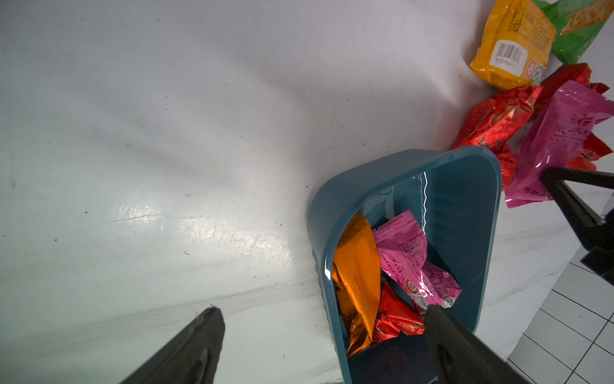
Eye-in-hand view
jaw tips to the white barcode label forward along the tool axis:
15 centimetres
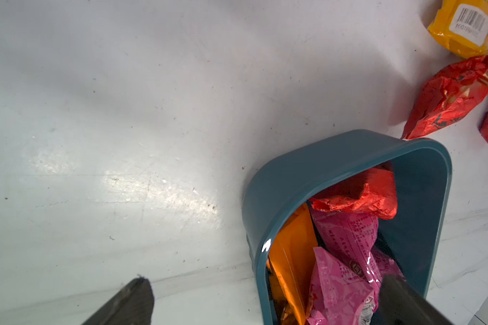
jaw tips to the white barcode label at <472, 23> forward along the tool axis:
14 centimetres
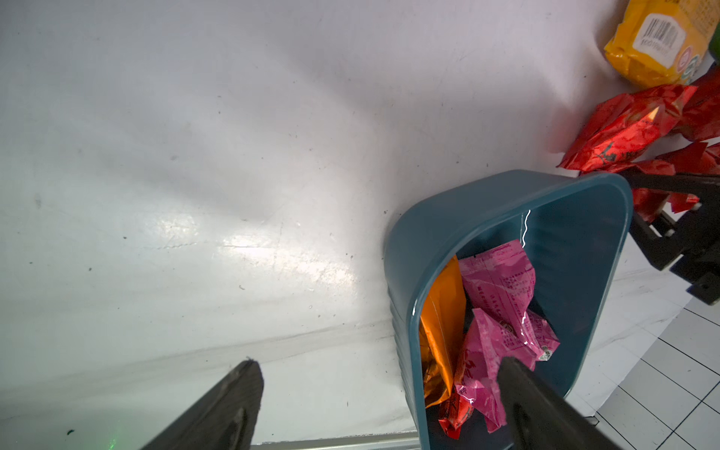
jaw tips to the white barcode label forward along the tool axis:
13 centimetres
